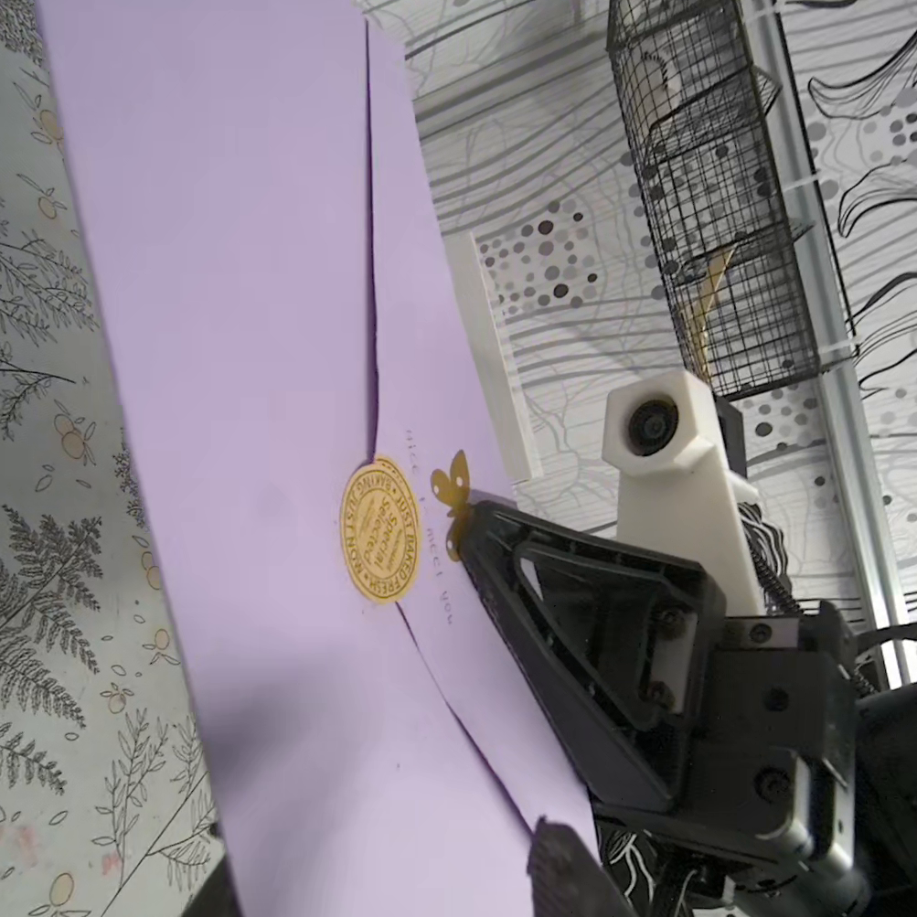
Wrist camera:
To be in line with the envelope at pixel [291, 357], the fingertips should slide 1.7 cm left.
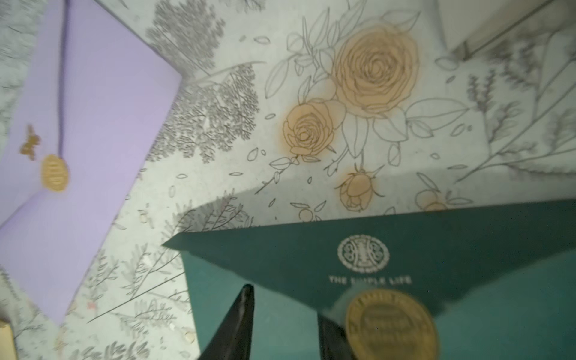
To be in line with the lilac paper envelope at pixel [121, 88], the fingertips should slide 10.6 cm left.
